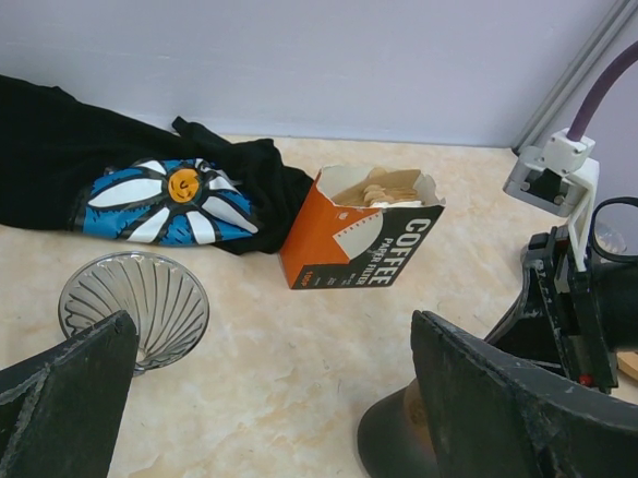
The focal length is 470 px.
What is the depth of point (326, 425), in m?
0.422
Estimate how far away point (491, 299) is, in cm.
60.4
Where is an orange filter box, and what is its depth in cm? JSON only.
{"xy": [372, 207], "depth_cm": 44.6}
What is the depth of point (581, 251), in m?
0.279
